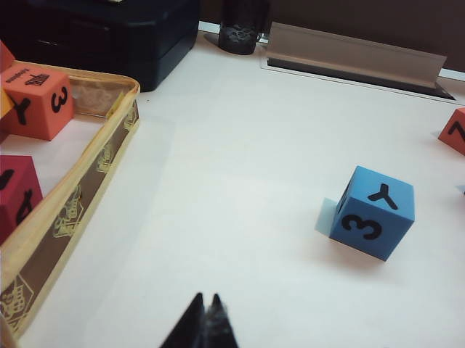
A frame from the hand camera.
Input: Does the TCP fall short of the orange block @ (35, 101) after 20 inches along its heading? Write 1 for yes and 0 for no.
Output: 0
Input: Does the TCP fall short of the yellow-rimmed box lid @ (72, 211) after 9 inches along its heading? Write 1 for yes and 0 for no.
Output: 0
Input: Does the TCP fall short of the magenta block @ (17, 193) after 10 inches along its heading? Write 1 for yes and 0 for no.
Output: 0
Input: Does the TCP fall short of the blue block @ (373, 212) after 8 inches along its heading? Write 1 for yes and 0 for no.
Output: 0
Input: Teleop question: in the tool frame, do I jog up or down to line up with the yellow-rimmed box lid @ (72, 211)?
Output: Down.
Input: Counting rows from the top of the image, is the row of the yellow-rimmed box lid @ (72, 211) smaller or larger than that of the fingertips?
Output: Smaller.
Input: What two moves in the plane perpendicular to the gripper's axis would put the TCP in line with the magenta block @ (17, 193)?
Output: 13.0 centimeters left, then 3.1 centimeters down.
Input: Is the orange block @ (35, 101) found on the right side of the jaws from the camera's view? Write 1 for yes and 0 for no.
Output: 0
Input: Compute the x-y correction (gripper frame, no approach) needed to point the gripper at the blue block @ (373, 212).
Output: 11.3 centimeters right, then 7.3 centimeters down.
